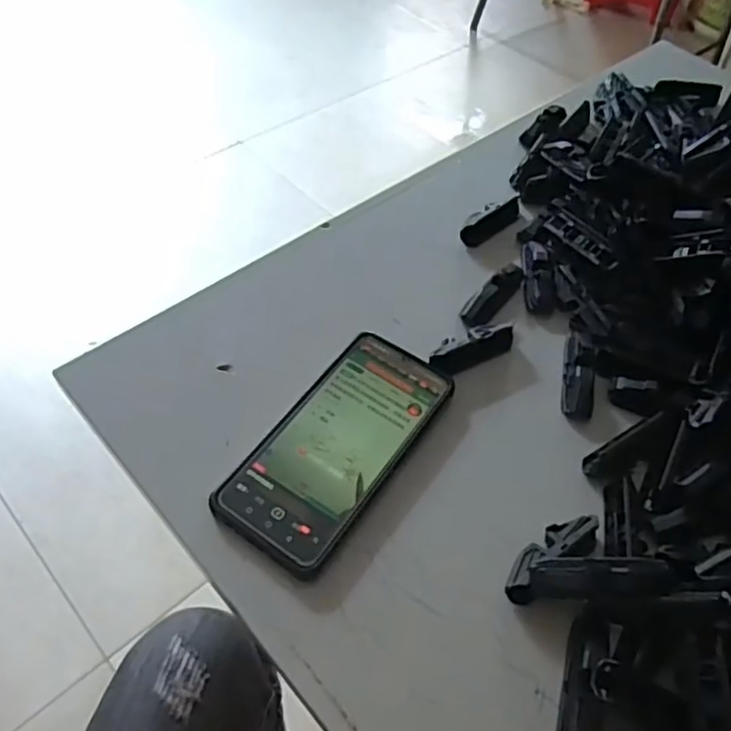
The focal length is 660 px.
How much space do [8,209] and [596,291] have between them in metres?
1.228

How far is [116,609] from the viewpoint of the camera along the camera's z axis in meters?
0.952

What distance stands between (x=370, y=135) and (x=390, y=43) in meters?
0.496

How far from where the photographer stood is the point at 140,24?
182.9 centimetres

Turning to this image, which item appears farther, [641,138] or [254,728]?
[641,138]

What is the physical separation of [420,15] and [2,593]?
6.406ft

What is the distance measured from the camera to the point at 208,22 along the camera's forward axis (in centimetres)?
189.2

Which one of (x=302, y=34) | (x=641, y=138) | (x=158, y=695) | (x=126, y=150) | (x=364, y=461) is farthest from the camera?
(x=302, y=34)

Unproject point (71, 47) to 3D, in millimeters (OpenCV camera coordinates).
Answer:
(-757, -819, 1685)

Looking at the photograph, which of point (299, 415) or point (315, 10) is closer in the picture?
point (299, 415)

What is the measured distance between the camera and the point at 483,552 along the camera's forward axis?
1.309ft

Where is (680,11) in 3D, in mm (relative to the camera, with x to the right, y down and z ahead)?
(1035, -1164, 2153)

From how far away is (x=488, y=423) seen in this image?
45.5cm

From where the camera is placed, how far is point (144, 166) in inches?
56.08

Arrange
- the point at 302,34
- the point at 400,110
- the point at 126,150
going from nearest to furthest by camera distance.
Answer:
the point at 126,150 < the point at 400,110 < the point at 302,34

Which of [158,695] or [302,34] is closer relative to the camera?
[158,695]

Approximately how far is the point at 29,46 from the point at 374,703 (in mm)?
1841

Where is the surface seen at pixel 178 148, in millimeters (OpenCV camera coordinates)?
(-426, -495, 1498)

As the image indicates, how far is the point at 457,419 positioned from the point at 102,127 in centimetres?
135.6

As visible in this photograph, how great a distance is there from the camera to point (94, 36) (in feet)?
5.737

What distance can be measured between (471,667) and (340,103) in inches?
65.15

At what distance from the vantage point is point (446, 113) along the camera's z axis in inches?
69.60

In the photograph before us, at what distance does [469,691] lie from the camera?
35.4cm
